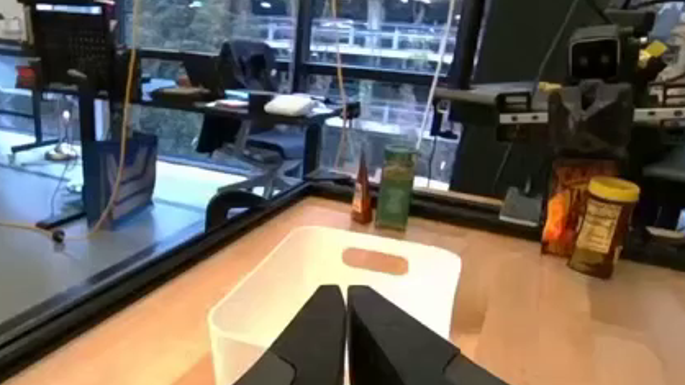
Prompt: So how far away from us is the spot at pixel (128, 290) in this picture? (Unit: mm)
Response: 452 mm

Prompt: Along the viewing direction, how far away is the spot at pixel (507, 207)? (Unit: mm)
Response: 793 mm

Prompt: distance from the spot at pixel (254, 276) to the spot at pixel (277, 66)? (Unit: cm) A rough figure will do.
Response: 325 cm

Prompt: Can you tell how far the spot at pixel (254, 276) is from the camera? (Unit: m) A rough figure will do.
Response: 0.36 m

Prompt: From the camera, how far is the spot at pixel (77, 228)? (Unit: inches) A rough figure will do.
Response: 111 in

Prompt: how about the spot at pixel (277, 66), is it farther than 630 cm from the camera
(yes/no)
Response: no

